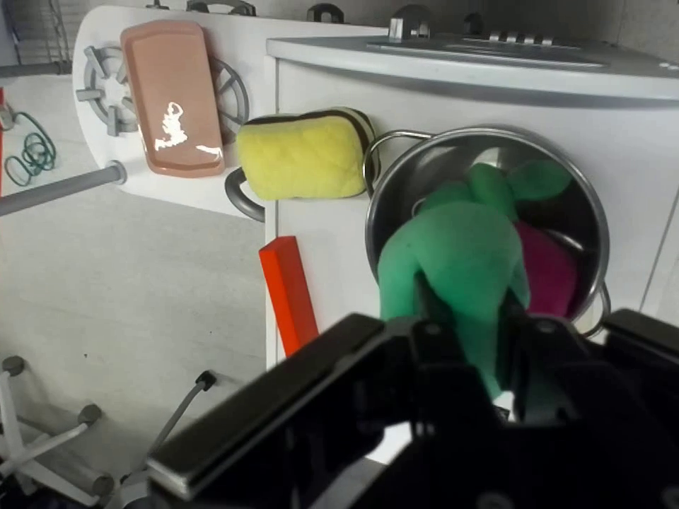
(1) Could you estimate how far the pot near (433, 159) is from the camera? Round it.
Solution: 28 centimeters.
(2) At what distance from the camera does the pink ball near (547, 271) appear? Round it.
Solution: 24 centimeters.
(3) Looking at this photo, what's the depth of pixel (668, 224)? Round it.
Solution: 27 centimeters.
